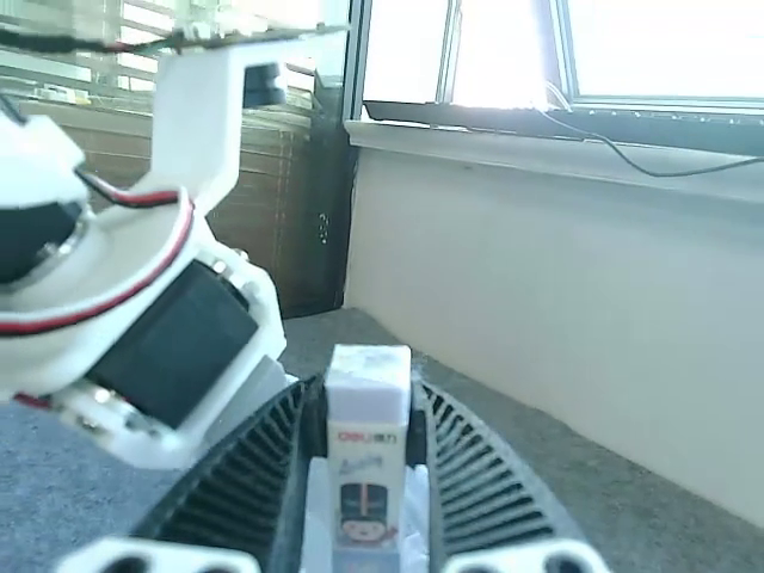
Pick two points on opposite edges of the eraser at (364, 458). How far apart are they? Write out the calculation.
Real size ≈ 1.7 cm
Edges: (327, 458), (405, 458)
Size in the image = 405 - 327 = 78 px
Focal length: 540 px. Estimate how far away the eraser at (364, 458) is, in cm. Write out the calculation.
Depth = focal length * real size / size in the image = 540 * 1.7 / 78 = 11.8 cm
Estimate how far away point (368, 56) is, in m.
0.682
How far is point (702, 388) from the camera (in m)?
0.447
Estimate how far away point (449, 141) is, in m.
0.556
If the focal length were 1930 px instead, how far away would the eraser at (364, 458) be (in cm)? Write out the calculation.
Depth = focal length * real size / size in the image = 1930 * 1.7 / 78 = 42.1 cm
